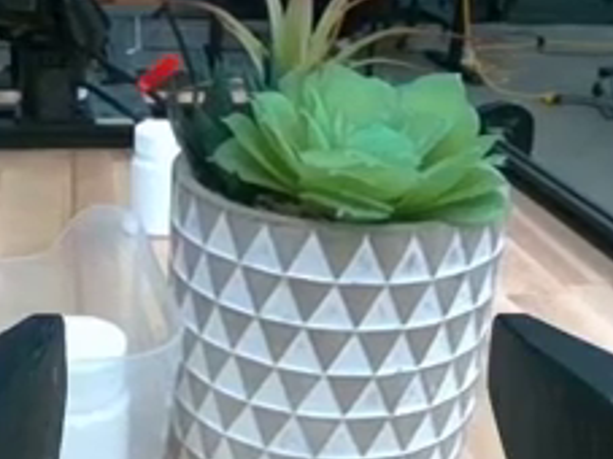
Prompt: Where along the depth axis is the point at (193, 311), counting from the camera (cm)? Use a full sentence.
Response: The distance between the lens and the point at (193, 311) is 33.0 cm.

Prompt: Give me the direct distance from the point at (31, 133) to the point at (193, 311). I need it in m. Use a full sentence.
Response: Measured in 3D, the distance from the point at (31, 133) to the point at (193, 311) is 0.449 m.

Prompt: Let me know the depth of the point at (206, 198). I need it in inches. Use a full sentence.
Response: From the lens, the point at (206, 198) is about 12.3 in away.

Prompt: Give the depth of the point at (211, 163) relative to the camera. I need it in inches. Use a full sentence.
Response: The point at (211, 163) appears at a camera distance of 12.6 in.

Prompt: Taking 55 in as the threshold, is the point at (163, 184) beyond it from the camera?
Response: No.

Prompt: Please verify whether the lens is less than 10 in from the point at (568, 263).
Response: No.

